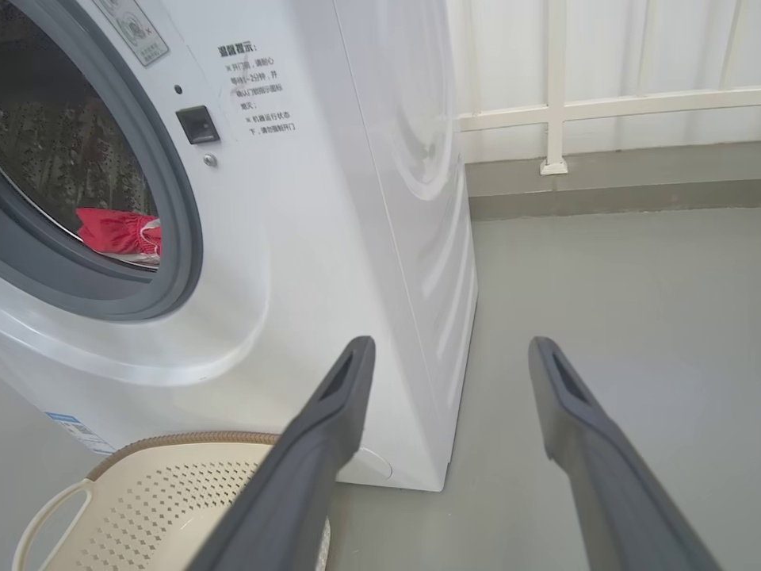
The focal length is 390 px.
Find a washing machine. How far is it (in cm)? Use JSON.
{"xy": [236, 120], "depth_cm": 20.7}
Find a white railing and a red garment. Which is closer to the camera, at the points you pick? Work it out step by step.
White railing: pixel (680, 100), depth ~ 82.3 cm
Red garment: pixel (116, 232), depth ~ 39.4 cm
Comparison: 39.4 < 82.3
Closer to the camera: red garment
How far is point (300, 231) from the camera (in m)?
0.244
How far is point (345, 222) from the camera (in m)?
0.235
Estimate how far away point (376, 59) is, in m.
0.256
